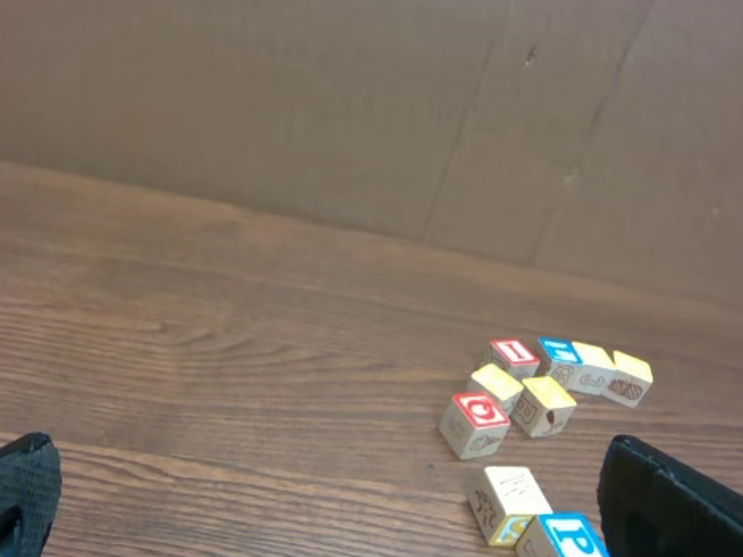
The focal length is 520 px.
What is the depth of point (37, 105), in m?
0.554
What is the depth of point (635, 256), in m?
0.652
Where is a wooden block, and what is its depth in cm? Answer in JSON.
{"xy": [505, 495], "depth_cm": 28.0}
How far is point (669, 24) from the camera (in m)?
0.516
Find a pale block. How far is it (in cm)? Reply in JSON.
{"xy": [473, 427], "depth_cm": 32.4}
